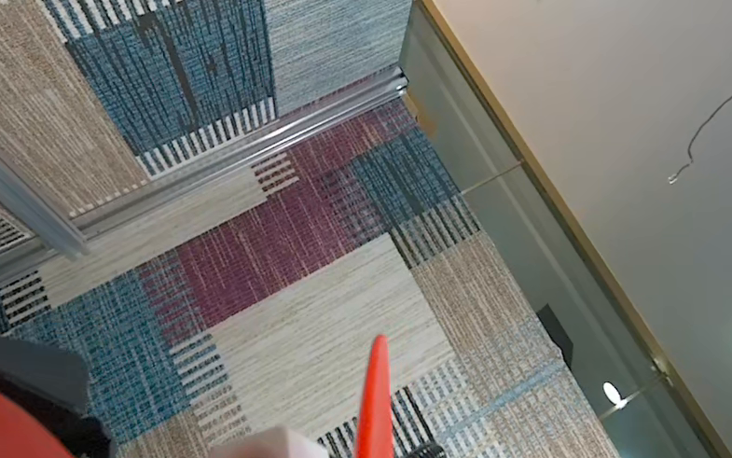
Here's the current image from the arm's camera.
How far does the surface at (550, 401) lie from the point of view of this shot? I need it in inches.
I'd estimate 35.2 inches.
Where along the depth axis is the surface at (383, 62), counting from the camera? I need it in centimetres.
Depth: 99.9 centimetres.
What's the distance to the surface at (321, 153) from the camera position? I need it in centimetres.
Somewhere near 101.3 centimetres.
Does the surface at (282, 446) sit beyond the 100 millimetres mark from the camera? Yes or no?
Yes.
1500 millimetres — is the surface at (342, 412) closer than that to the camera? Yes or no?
Yes.
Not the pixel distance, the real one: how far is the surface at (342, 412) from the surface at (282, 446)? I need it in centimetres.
73.6 centimetres
